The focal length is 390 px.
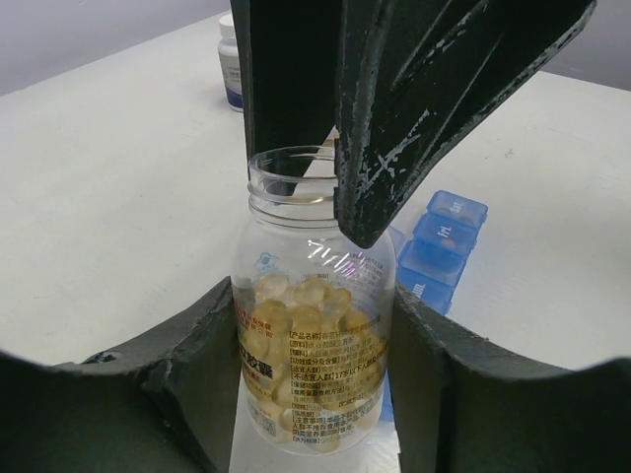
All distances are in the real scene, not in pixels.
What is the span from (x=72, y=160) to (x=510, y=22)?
397 millimetres

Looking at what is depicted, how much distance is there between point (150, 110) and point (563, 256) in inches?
16.72

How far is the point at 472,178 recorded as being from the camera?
337 millimetres

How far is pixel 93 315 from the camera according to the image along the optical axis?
0.821 ft

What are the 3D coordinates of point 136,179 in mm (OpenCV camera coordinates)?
(-162, -55, 346)

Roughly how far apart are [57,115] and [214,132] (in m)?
0.19

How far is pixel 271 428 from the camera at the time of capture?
12.3 cm

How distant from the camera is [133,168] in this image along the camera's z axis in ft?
1.17

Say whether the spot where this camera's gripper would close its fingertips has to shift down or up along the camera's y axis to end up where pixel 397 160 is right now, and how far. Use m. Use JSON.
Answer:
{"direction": "up", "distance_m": 0.037}

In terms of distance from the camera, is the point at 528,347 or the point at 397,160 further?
the point at 528,347

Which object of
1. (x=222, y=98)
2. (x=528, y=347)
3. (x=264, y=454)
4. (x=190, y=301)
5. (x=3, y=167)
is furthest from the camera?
(x=222, y=98)

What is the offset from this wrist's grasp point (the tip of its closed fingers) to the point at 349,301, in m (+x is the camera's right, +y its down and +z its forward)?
(0.009, -0.002, -0.047)

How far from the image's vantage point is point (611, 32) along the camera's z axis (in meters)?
0.46

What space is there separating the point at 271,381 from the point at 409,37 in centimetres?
9.6

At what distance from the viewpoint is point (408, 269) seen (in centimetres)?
24.6

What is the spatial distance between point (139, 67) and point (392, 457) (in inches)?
21.16

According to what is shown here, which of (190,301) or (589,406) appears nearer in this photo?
(589,406)

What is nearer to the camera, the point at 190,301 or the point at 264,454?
the point at 264,454

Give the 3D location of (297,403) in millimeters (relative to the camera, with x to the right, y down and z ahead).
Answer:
(-6, 48, 114)

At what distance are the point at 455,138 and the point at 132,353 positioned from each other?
0.292 feet

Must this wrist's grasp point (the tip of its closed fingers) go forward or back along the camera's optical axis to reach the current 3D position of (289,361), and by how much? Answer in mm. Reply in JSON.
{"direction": "back", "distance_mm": 41}

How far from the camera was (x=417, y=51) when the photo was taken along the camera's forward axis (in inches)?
3.17

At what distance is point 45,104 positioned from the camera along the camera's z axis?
0.44 metres

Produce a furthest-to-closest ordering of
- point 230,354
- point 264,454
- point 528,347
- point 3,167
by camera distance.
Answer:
1. point 3,167
2. point 528,347
3. point 264,454
4. point 230,354

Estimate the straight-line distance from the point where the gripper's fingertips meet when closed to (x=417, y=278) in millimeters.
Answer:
110

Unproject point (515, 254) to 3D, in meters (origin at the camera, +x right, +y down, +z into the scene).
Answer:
(0.144, 0.010, 0.278)

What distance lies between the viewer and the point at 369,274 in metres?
0.10
